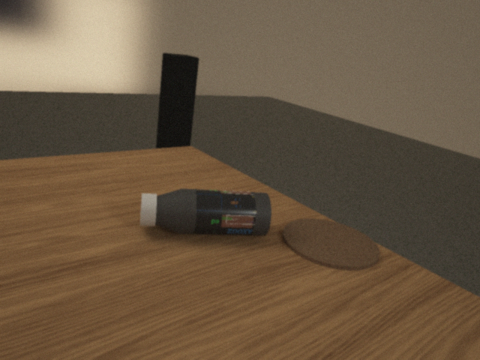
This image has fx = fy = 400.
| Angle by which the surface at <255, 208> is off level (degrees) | 52 |
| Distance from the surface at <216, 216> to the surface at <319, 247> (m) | 0.10 |
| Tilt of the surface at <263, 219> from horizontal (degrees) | 78 |
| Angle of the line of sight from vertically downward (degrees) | 70 |
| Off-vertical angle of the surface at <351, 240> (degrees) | 90 |
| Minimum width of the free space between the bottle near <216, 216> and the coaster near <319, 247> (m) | 0.02 |
